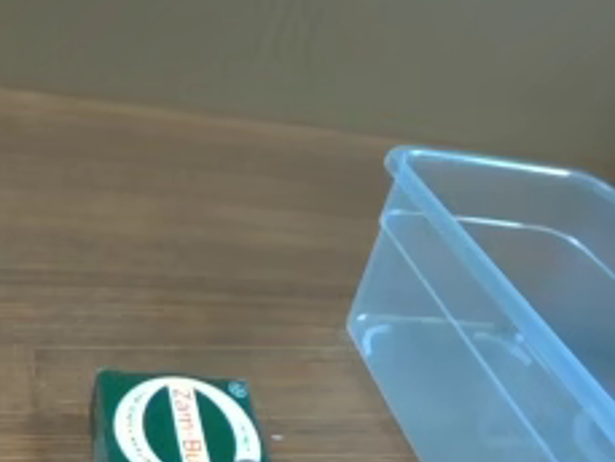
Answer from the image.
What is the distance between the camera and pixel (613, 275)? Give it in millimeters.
458 mm
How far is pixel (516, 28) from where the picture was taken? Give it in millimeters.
700 mm
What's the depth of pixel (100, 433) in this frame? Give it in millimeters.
309 mm
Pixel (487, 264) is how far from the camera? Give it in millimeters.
347 mm
